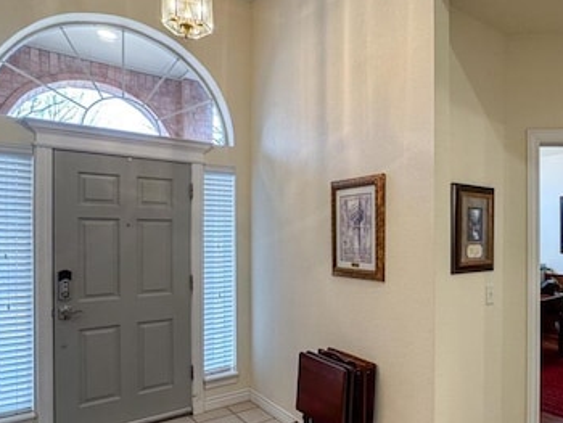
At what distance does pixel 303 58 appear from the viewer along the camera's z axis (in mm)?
3196

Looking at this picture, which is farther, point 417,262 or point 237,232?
point 237,232

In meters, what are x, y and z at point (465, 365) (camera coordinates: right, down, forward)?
(1.05, 0.87, 2.23)

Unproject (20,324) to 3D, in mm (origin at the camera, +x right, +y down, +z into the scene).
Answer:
(-1609, 740, 3107)

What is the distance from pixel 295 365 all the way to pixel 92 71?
2.59m

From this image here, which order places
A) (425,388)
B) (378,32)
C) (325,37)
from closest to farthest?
1. (425,388)
2. (378,32)
3. (325,37)

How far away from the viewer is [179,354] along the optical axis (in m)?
3.53

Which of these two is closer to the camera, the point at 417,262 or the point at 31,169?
the point at 417,262

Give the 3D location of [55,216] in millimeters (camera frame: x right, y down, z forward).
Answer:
(-1425, 53, 3210)

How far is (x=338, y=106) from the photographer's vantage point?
9.15 feet

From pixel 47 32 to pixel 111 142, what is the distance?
0.82 metres

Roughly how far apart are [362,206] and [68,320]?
2143 millimetres

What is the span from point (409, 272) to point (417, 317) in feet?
0.78

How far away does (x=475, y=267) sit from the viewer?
7.40 feet

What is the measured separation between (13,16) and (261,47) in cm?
162

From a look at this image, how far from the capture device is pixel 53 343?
3152mm

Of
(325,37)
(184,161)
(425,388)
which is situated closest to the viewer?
(425,388)

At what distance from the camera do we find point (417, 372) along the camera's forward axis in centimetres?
210

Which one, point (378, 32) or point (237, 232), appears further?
point (237, 232)

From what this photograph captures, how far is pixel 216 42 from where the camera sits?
12.5ft

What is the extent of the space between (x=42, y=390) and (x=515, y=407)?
3.05 metres

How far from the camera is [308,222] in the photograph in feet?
10.2

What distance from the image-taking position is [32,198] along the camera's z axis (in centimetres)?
317
